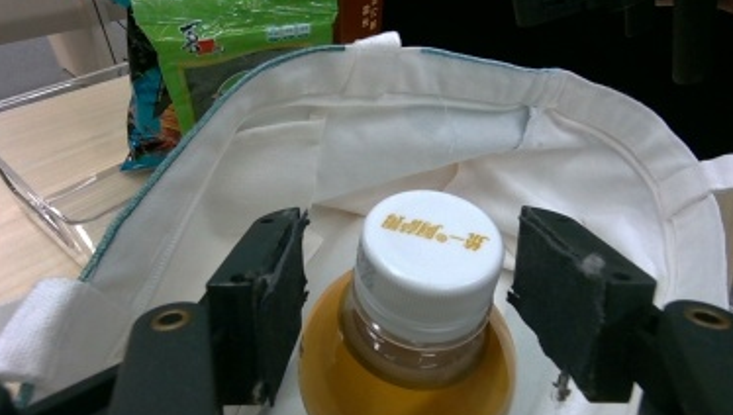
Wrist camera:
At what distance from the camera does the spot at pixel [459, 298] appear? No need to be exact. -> The camera is 7 cm from the spot at pixel [459, 298].
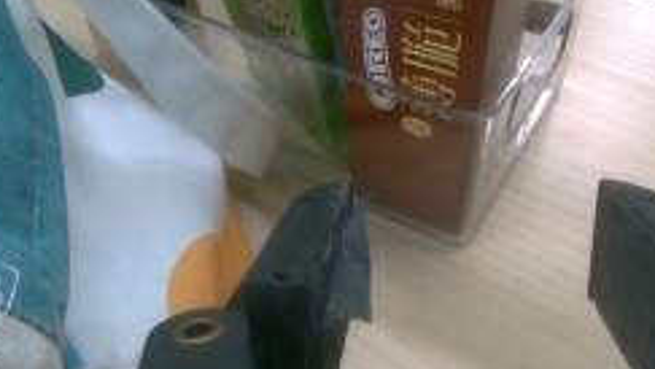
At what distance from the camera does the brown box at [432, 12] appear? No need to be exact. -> The camera is 19 cm from the brown box at [432, 12].
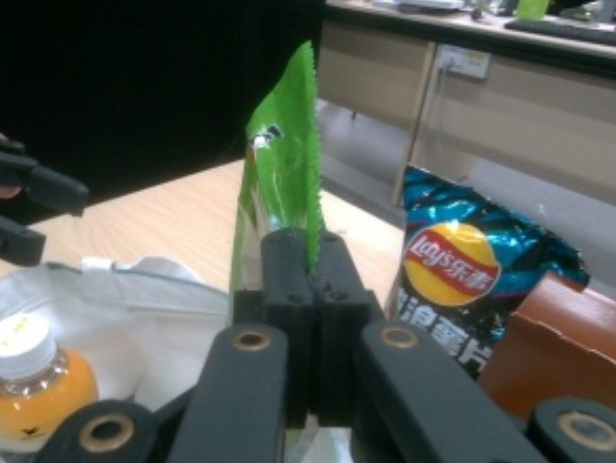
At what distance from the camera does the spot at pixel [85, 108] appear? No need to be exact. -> The camera is 124 cm from the spot at pixel [85, 108].
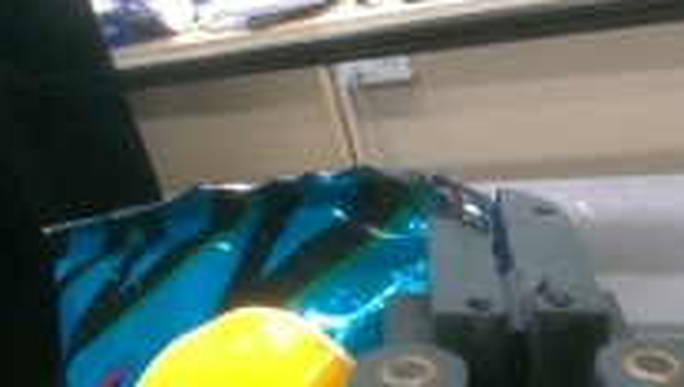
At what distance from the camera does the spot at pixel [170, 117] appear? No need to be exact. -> The camera is 189 cm from the spot at pixel [170, 117].
